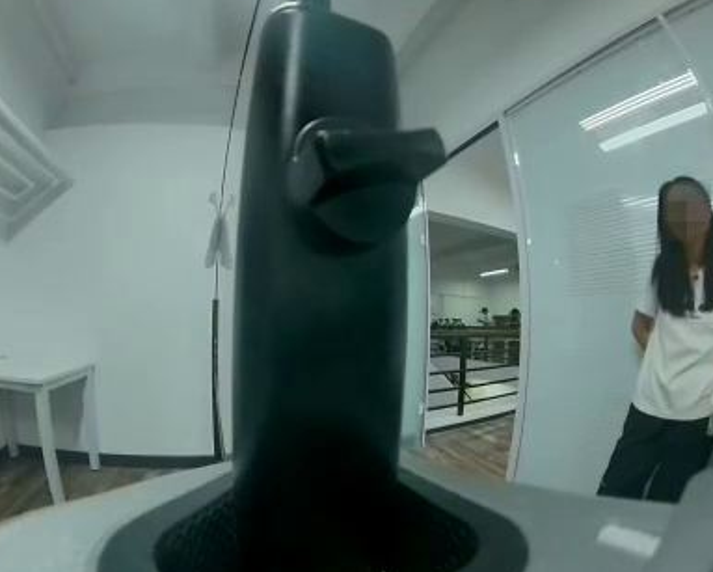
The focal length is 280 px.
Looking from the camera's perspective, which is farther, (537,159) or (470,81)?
(470,81)

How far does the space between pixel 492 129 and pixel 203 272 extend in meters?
2.215

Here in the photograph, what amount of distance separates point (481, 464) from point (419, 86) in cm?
336.5

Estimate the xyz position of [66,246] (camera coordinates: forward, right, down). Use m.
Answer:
(1.352, -1.982, -0.350)

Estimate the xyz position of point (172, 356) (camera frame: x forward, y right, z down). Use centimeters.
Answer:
(157.4, -121.9, 45.2)

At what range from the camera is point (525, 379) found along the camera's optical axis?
4.759 feet

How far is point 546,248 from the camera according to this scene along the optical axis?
1.450 metres

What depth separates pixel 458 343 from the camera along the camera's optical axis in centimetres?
296.9

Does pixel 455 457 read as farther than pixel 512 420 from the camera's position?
No

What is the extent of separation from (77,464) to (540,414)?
9.962 ft

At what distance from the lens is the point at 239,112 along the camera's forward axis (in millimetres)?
2011

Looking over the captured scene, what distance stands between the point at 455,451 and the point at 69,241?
339.2 cm

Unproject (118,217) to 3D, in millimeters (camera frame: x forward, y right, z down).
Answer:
(1531, -1618, -536)

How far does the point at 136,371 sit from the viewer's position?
57.53 inches

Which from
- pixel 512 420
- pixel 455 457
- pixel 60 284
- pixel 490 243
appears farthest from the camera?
pixel 490 243

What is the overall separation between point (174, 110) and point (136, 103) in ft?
1.127

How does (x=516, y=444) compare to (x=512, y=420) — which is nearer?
(x=516, y=444)

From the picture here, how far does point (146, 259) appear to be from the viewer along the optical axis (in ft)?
5.195

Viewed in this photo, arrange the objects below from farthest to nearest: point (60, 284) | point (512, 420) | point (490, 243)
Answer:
point (490, 243) → point (512, 420) → point (60, 284)

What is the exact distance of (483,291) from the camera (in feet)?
11.959

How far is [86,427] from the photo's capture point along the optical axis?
1.228 m

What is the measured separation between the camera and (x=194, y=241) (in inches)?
68.04

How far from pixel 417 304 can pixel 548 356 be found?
1103mm
